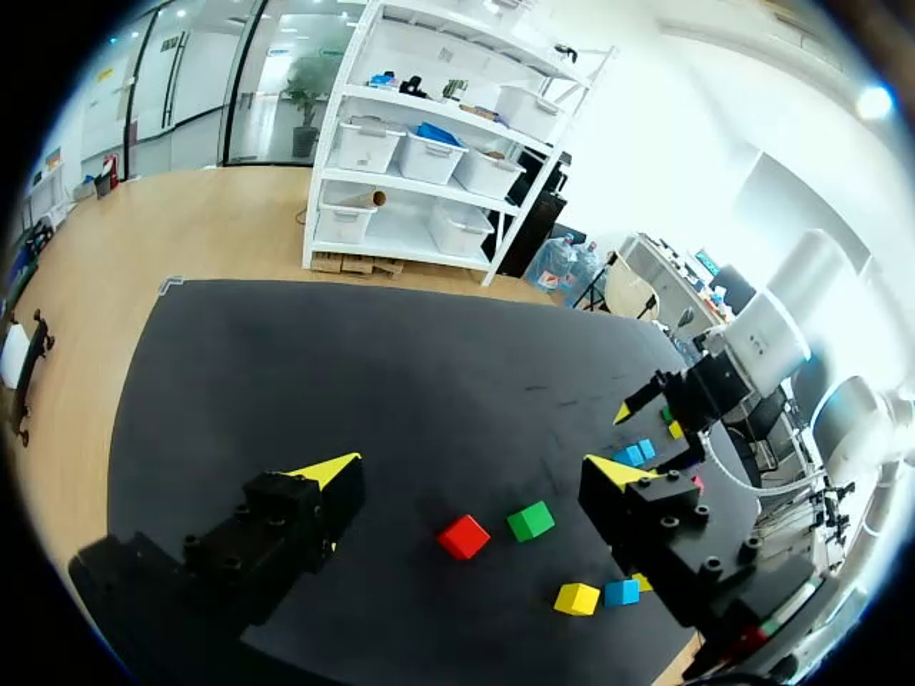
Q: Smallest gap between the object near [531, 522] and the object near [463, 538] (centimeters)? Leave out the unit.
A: 3.7
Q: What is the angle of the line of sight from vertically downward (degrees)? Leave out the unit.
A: 48
